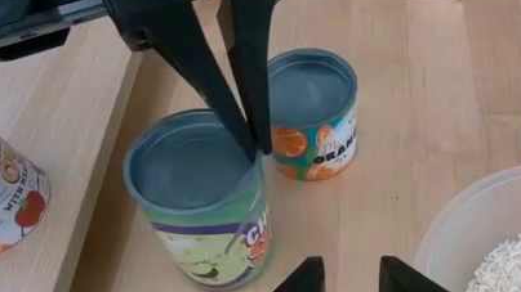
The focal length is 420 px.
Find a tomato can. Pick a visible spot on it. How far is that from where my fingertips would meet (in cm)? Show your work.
Where the fingertips would meet: at (349, 272), depth ≈ 11.0 cm
Tomato can: at (314, 84), depth ≈ 25.9 cm
Forward = object depth - fingertip depth = 25.9 - 11.0 = 14.9 cm
Right of the fingertips ≈ -0.8 cm
Down from the fingertips ≈ -9.1 cm
Total distance = √(forward² + right² + down²) = √(14.9² + (-0.8)² + (-9.1)²) = 17.5 cm
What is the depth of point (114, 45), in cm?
30.6
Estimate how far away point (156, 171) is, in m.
0.192
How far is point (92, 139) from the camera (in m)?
0.264
